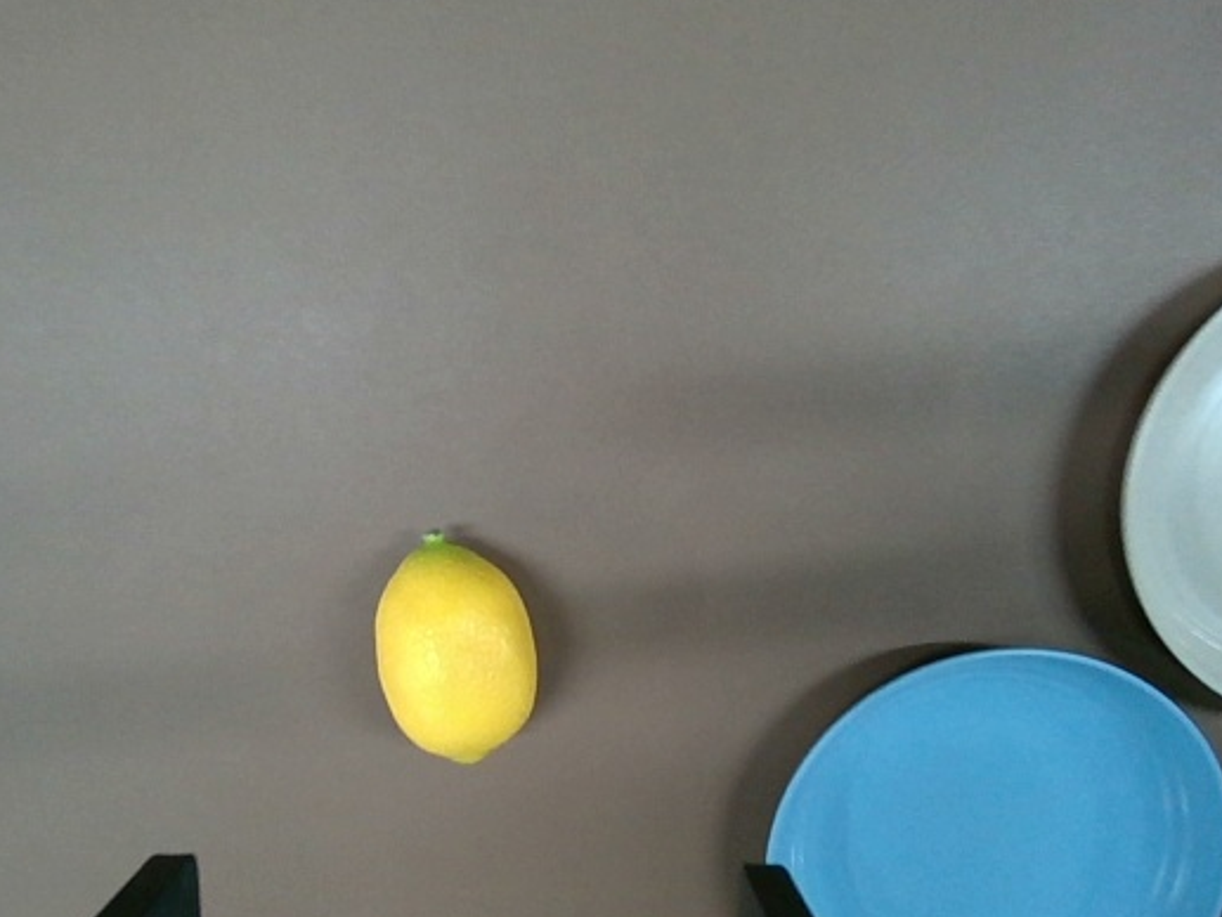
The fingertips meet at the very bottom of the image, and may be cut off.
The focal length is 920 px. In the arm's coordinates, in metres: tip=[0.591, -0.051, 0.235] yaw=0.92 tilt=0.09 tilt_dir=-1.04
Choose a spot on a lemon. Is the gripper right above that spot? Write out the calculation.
Lemon: pixel (455, 639)
Where the gripper would land: (518, 636)
Offset right in the picture ≈ -0.023 m
Offset up in the picture ≈ 0.002 m
Picture right, in the arm's axes = (cos(yaw), sin(yaw)) = (cos(0.92), sin(0.92)) = (0.606, 0.796)
Picture up, in the arm's axes = (-sin(yaw), cos(yaw)) = (-0.796, 0.606)
Move = offset right × picture right + offset up × picture up = -0.023 × (0.606, 0.796) + 0.002 × (-0.796, 0.606) = (-0.016, -0.017) m
Goal = tip + move = (0.591, -0.051) + (-0.016, -0.017) = (0.575, -0.068) m
Length of the move = √((-0.016)² + (-0.017)²) = 0.023 m
Lined up (within 0.02 m)? 0.023 ≥ 0.02, so no
